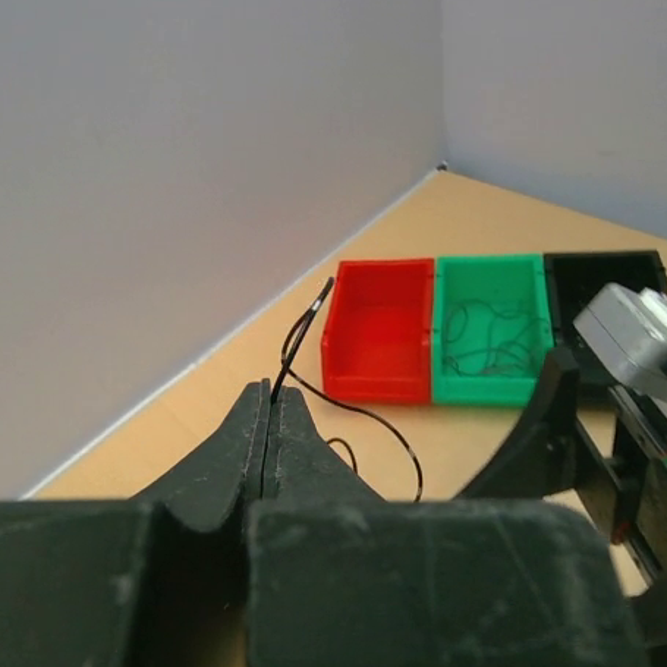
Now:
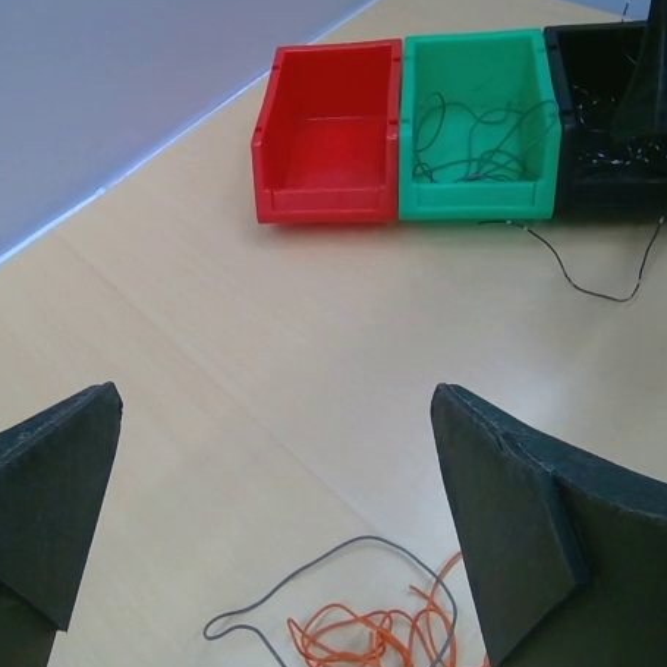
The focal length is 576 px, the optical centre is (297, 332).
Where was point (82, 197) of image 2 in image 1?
[184, 368]
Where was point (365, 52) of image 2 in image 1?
[406, 268]
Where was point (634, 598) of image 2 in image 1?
on the gripper
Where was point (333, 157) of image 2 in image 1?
[381, 343]
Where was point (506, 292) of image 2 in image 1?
hidden
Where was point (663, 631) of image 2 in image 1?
on the gripper
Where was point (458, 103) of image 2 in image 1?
[480, 301]
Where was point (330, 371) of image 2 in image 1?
hidden
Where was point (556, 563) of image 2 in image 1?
on the gripper
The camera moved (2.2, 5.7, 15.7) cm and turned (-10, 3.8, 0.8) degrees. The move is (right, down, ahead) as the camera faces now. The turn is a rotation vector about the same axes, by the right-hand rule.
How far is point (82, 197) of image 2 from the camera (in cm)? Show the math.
Same point in image 1: (184, 368)
Lens distortion: small
Without the rotation = (184, 368) rotated by (10, -3.8, -0.8) degrees = (143, 269)
Shift in y = 269 - 197 = 72 px
Pixels from centre = 269 - 332 = -63 px
Depth = (focal length * move down - pixels from centre * move ahead) / shift = (576 * 5.7 - (-63) * 15.7) / 72 = (3283.2 - (-989.1)) / 72 = 4272.3 / 72 = 59.3 cm
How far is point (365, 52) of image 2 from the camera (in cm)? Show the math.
Same point in image 1: (406, 268)
Lens distortion: small
Without the rotation = (406, 268) rotated by (10, -3.8, -0.8) degrees = (368, 163)
Shift in y = 163 - 52 = 111 px
Pixels from centre = 163 - 332 = -169 px
Depth = (focal length * move down - pixels from centre * move ahead) / shift = (576 * 5.7 - (-169) * 15.7) / 111 = (3283.2 - (-2653.3)) / 111 = 5936.5 / 111 = 53.5 cm
